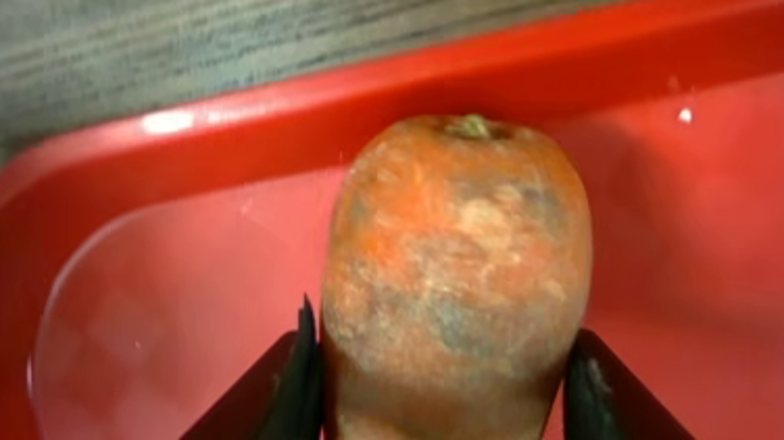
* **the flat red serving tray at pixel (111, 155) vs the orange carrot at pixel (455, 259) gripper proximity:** The orange carrot.
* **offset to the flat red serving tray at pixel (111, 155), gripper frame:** 5.1 cm to the left / 2.1 cm up / 2.2 cm forward.
